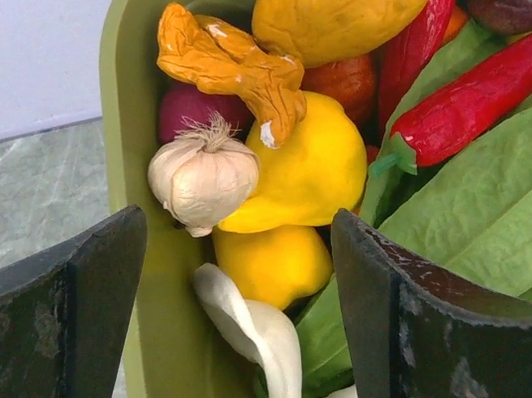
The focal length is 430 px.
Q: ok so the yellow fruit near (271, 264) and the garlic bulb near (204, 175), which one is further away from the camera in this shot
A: the yellow fruit
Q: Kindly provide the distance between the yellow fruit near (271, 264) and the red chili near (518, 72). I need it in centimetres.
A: about 15.6 cm
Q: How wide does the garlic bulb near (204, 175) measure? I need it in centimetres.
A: about 4.5 cm
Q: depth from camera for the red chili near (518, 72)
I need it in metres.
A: about 0.206 m
